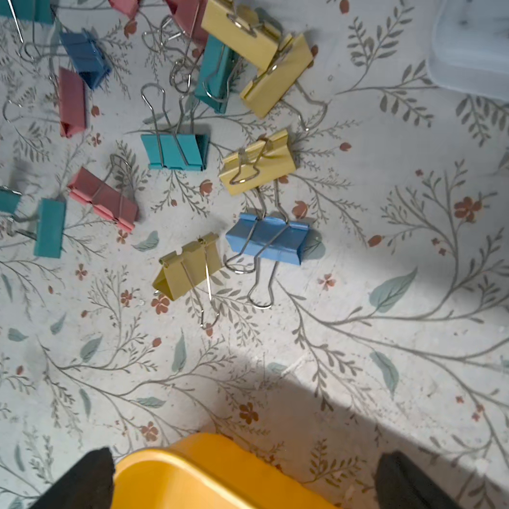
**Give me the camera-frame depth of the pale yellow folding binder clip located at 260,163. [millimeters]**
221 millimeters.

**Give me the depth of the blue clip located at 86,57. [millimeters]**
291 millimeters.

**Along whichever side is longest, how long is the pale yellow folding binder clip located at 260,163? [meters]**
0.054 meters.

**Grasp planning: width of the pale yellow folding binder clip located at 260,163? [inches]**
1.1 inches.

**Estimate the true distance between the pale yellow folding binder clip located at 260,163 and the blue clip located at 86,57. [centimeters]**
20.2 centimeters.

